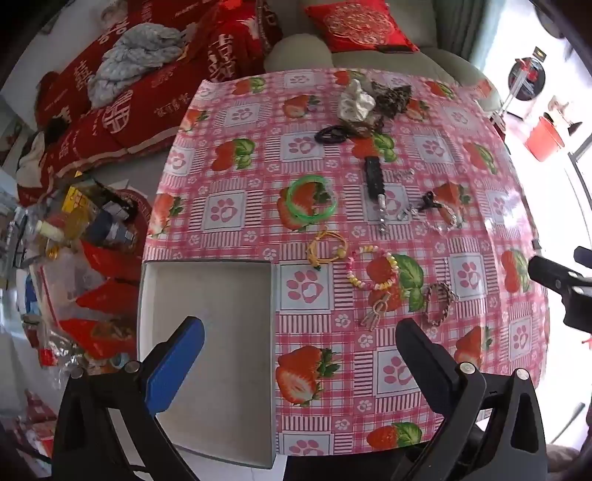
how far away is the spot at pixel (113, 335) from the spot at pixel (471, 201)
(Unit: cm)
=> Roughly 83.6cm in a straight line.
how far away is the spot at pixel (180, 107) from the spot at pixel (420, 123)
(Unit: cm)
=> Roughly 107.2cm in a straight line.
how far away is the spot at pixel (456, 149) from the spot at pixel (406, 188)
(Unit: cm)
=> Roughly 17.8cm in a straight line.
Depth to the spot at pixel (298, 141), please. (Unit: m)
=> The spot at pixel (298, 141) sits about 0.380m away.
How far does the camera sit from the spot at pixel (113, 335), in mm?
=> The depth is 410mm.
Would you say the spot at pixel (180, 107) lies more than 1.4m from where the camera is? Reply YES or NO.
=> NO
